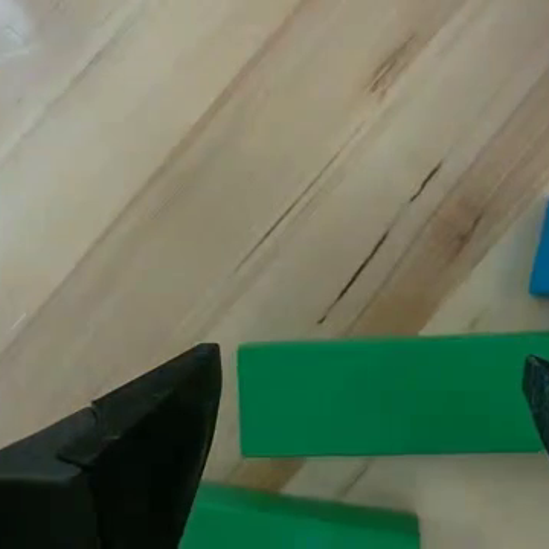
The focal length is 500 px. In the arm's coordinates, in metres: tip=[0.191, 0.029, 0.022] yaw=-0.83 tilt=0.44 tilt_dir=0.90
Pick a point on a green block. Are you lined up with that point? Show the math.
Green block: pixel (388, 395)
Where the gripper would land: (367, 359)
Gap right in the image ≈ 0.005 m
Gap up in the image ≈ -0.009 m
Image right, in the arm's axes = (cos(yaw), sin(yaw)) = (cos(-0.83), sin(-0.83)) = (0.675, -0.738)
Image up, in the arm's axes = (-sin(yaw), cos(yaw)) = (0.738, 0.675)
Move = gap right * image right + gap up * image up = 0.005 * (0.675, -0.738) + (-0.009) * (0.738, 0.675) = (-0.003, -0.010) m
Target = tip + move = (0.191, 0.029) + (-0.003, -0.010) = (0.188, 0.019) m
Distance to move = sqrt((-0.003)^2 + (-0.010)^2) = 0.010 m
Lined up (within 0.02 m)? 0.010 < 0.02, so yes
